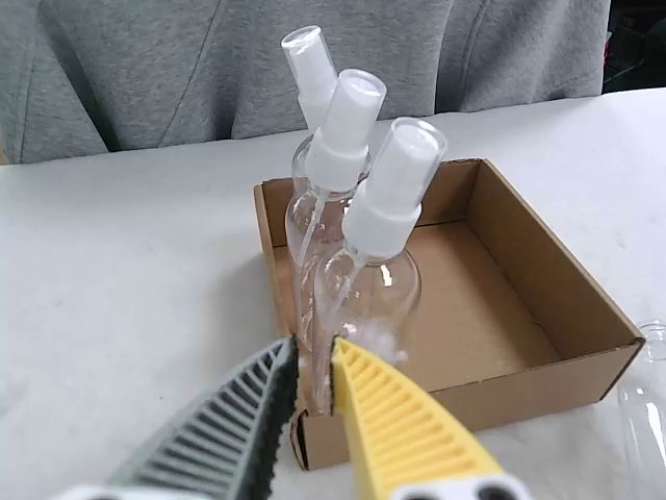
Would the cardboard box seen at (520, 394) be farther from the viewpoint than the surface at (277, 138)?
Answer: No.
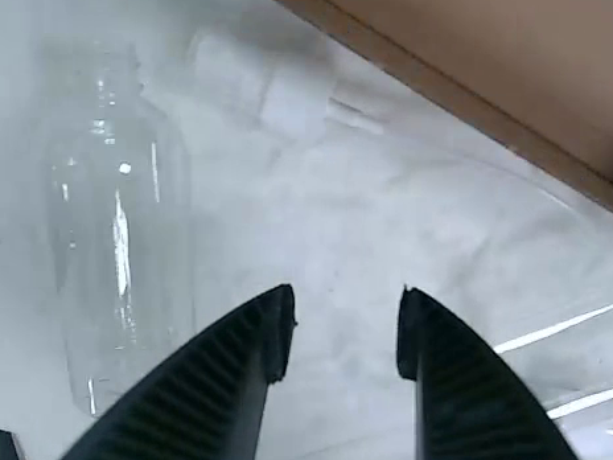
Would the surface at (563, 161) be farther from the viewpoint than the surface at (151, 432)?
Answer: Yes.
